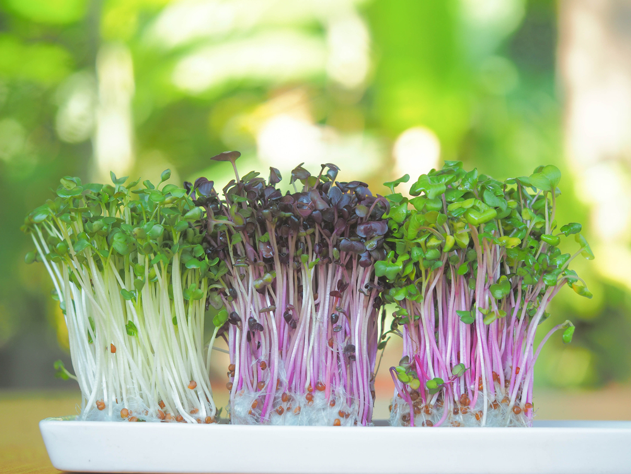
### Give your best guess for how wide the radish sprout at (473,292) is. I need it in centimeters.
roughly 7.4 centimeters

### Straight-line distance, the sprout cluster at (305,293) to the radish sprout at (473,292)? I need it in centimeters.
roughly 6.1 centimeters

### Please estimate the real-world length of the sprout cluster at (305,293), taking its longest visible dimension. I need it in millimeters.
roughly 191 millimeters

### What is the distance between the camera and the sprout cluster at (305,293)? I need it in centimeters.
roughly 26.6 centimeters

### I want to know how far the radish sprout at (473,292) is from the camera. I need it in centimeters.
roughly 27.0 centimeters

